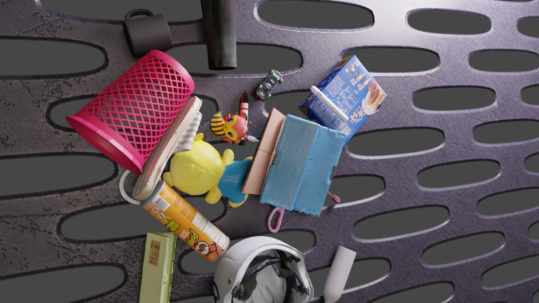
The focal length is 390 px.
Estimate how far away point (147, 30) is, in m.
0.841
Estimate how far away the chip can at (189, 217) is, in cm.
89.8
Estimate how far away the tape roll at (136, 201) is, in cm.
89.8
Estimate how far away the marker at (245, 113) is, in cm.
99.1
